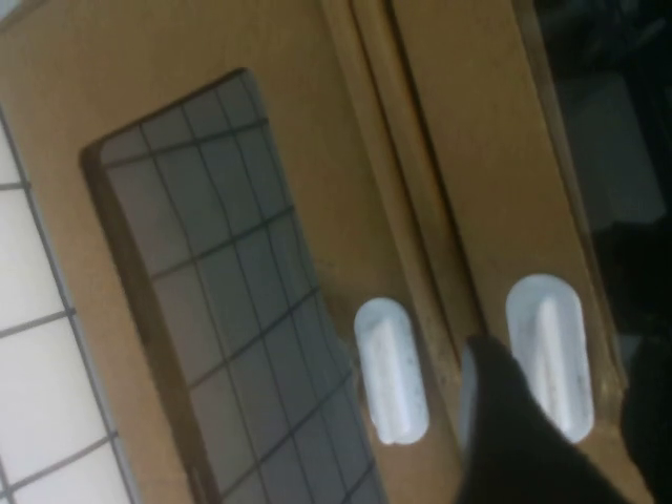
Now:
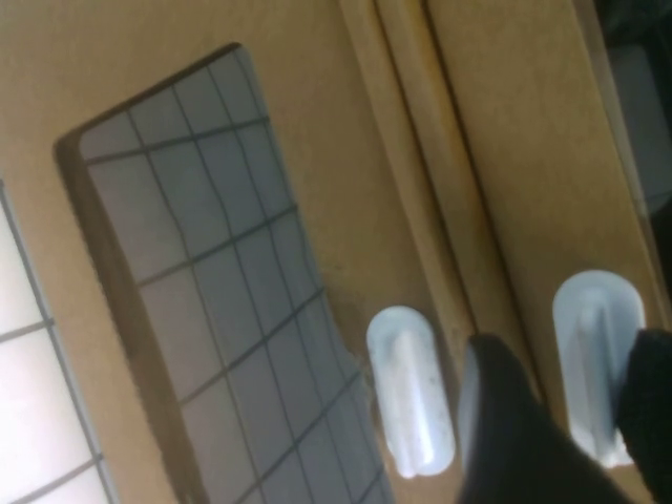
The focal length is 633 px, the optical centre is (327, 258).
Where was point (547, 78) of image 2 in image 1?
[505, 107]
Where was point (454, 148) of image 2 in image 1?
[429, 163]
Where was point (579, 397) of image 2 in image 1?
[529, 370]
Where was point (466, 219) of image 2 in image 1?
[439, 222]
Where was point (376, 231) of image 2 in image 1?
[364, 231]
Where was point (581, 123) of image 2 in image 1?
[531, 144]
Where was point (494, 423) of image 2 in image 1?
on the gripper
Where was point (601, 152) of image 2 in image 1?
[547, 168]
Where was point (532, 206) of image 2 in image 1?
[493, 211]
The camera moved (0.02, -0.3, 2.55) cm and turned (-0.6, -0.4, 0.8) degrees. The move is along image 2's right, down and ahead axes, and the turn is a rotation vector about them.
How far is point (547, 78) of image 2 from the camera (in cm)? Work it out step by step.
Same point in image 1: (505, 107)
Lens distortion: small
With the camera's turn undone = (505, 107) rotated by (0.6, 0.4, -0.8) degrees = (508, 97)
Parallax in x = 508 - 547 = -39 px
Pixels from centre = 508 - 327 = 181 px
Depth = (focal length × move right - pixels from centre × move ahead) / parallax = (633 × 0.02 - 181 × 2.55) / (-39) = (12.66 - 461.55) / (-39) = -448.89 / (-39) = 11.5 cm
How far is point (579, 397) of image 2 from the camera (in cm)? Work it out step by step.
Same point in image 1: (529, 370)
Lens distortion: small
With the camera's turn undone = (529, 370) rotated by (0.6, 0.4, -0.8) degrees = (535, 361)
Parallax in x = 535 - 579 = -44 px
Pixels from centre = 535 - 327 = 208 px
Depth = (focal length × move right - pixels from centre × move ahead) / parallax = (633 × 0.02 - 208 × 2.55) / (-44) = (12.66 - 530.4) / (-44) = -517.74 / (-44) = 11.8 cm
